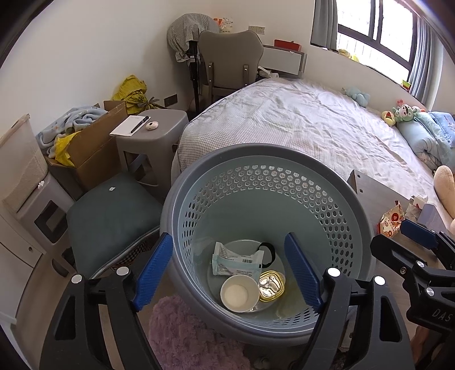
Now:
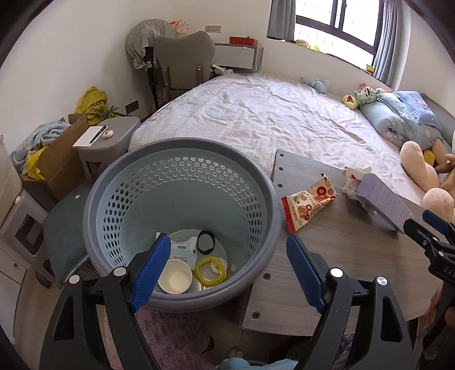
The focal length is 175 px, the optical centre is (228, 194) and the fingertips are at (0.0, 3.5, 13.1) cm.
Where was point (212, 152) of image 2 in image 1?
[302, 165]
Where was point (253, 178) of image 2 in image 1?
[345, 199]
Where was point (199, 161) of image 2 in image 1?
[286, 172]
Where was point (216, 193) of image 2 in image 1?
[293, 207]
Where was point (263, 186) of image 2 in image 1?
[357, 209]
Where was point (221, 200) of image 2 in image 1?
[296, 215]
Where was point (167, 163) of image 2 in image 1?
[251, 170]
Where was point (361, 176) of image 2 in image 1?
[423, 205]
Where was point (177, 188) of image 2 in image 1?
[250, 197]
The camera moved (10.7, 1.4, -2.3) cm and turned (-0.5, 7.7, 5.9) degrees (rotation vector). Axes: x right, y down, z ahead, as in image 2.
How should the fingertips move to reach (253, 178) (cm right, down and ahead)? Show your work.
Same point in image 1: (345, 199)
Lens distortion: too large to triangulate
Estimated depth ≈ 26.5 cm
Right of the camera = (x - centre x) · depth / focal length = (253 - 228) · 26.5 / 175 = 3.8 cm
Down from the camera = (y - centre y) · depth / focal length = (178 - 194) · 26.5 / 175 = -2.4 cm
From the fingertips = (right, down, depth) - fingertips = (3.8, -2.4, 26.5) - (0.0, 3.5, 13.1) = (3.8, -5.9, 13.4) cm
Between the fingers? no
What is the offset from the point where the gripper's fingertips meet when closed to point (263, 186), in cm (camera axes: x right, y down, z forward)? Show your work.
Same point in image 1: (357, 209)
Lens distortion: too large to triangulate
Estimated depth ≈ 24.4 cm
Right of the camera ≈ 5.0 cm
Down from the camera ≈ -1.0 cm
From the fingertips = (right, down, depth) - fingertips = (5.0, -1.0, 24.4) - (0.0, 3.5, 13.1) = (5.0, -4.5, 11.3) cm
Between the fingers? no
